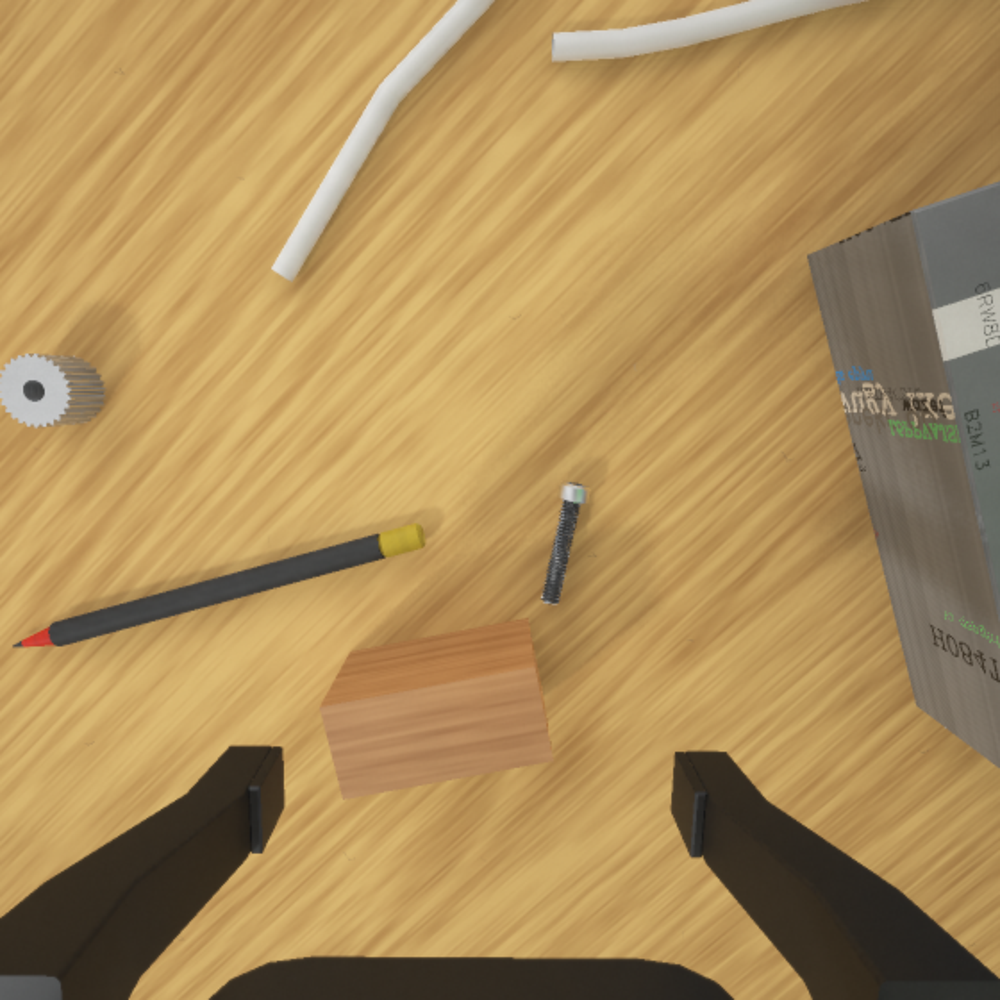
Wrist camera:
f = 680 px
The sideways and vertical offset from the gripper's axis to the pen seen at <229, 586> is seven centimetres to the left and three centimetres up.
The separation between the fingertips and the gear seen at <50, 390> measures fifteen centimetres.
The lateral offset of the block seen at <436, 709> from the gripper fingertips is one centimetre to the left.
Projected onto the approach axis, the distance from the fingertips to the bolt seen at <563, 540> comes to five centimetres.
Measured sideways from the fingers, the position of point <899, 311> is ten centimetres to the right.
The camera is separated from the pen seen at <229, 586> by twenty centimetres.
In the tool frame, point <920, 320> is offset from the fingertips by ten centimetres to the right, ten centimetres up and one centimetre forward.
Depth-wise, along the approach, the block seen at <436, 709> lies in front of the fingers by two centimetres.
